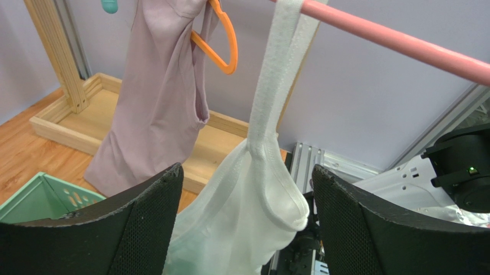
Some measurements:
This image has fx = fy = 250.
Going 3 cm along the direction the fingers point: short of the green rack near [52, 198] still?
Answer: Yes.
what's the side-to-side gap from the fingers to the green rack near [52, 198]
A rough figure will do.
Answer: Left by 23 cm.
